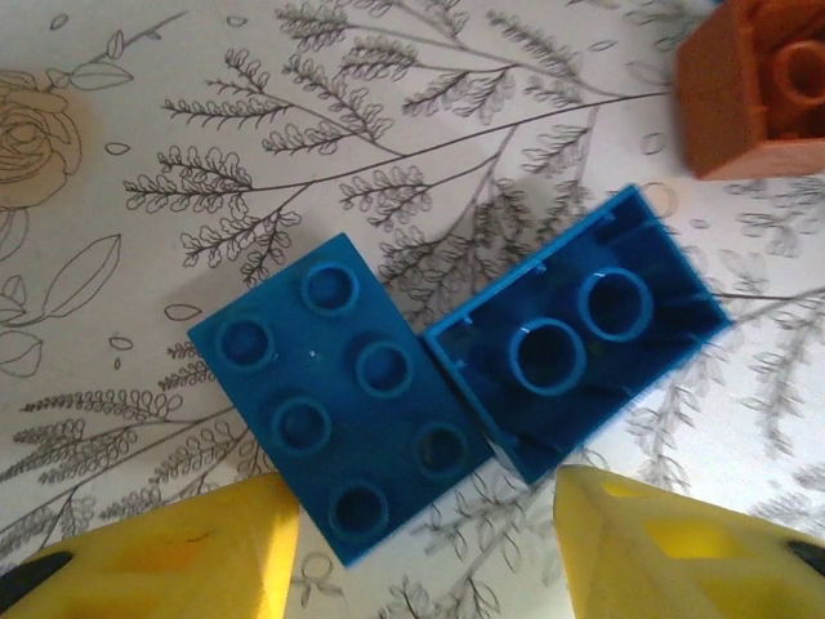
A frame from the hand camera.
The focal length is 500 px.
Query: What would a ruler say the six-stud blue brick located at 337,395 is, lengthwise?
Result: about 4.6 cm
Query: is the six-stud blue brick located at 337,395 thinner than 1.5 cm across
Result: no
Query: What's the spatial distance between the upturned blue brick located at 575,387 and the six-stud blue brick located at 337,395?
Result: about 4.4 cm
